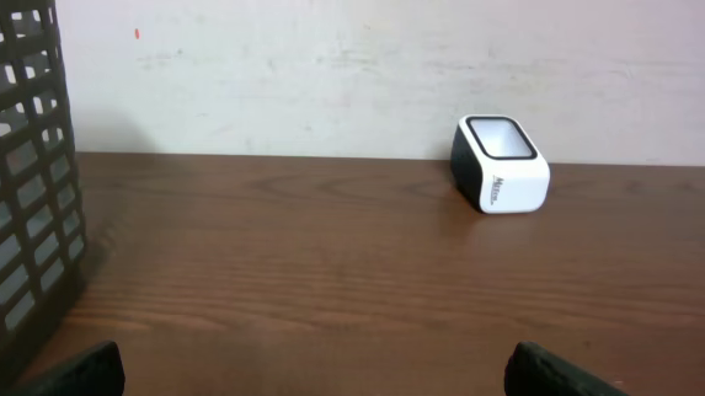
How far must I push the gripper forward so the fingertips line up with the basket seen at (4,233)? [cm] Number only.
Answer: 11.7
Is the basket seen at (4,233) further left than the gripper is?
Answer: Yes
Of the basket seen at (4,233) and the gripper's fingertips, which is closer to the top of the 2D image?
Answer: The basket seen at (4,233)
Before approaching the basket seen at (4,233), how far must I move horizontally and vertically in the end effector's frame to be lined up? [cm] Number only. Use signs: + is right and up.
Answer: -16.7, -2.7
